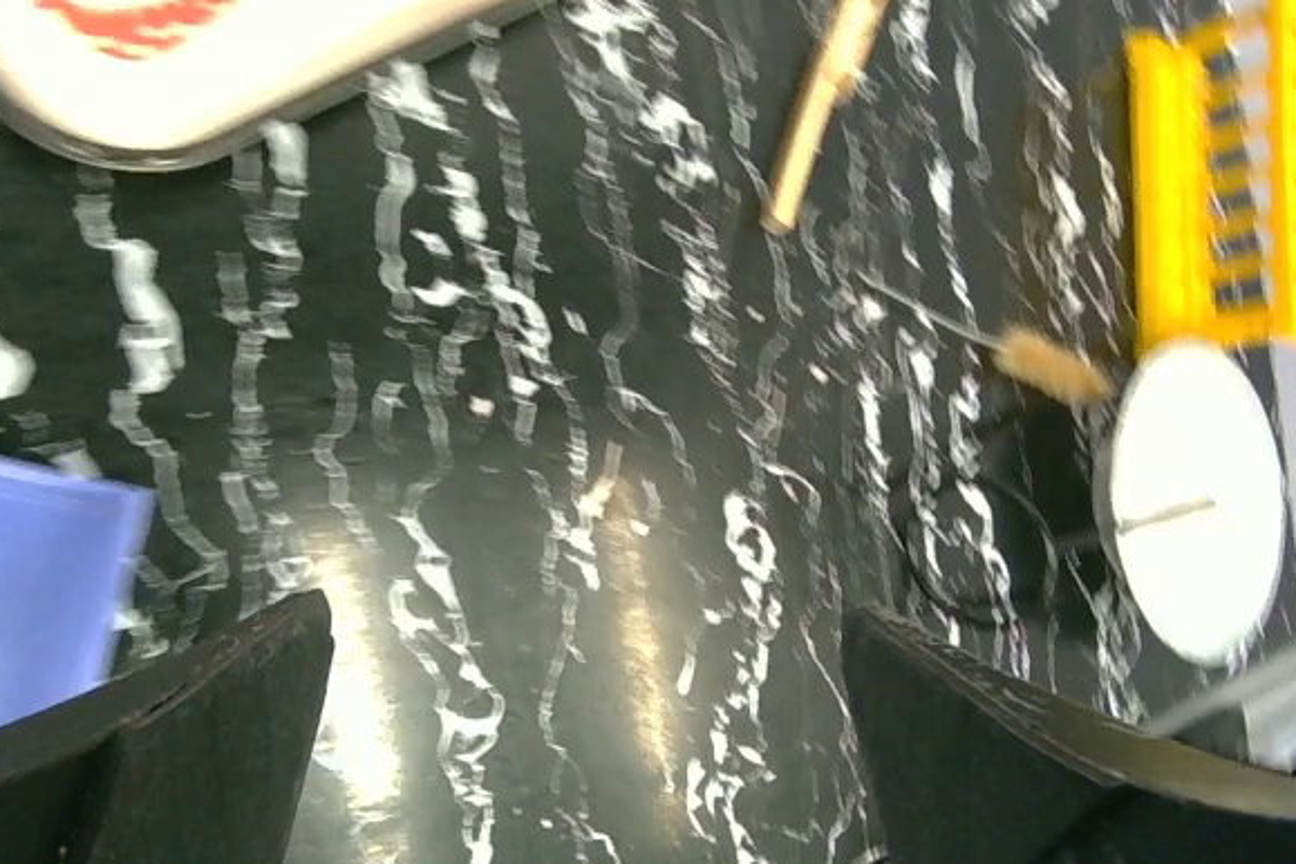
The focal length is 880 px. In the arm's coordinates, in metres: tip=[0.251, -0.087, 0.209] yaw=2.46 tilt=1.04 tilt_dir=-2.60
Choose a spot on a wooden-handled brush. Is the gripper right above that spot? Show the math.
Wooden-handled brush: pixel (833, 77)
Where the gripper would land: (323, 596)
Error right in the image ≈ 0.245 m
Error up in the image ≈ 0.268 m
Image right, in the arm's axes = (cos(yaw), sin(yaw)) = (cos(2.46), sin(2.46)) = (-0.777, 0.630)
Image up, in the arm's axes = (-sin(yaw), cos(yaw)) = (-0.630, -0.777)
Move = error right · image right + error up · image up = 0.245 · (-0.777, 0.630) + 0.268 · (-0.630, -0.777) = (-0.359, -0.054) m
New position = tip + move = (0.251, -0.087) + (-0.359, -0.054) = (-0.108, -0.141) m
Distance to move = √((-0.359)² + (-0.054)²) = 0.363 m
Lined up (within 0.02 m)? 0.363 ≥ 0.02, so no
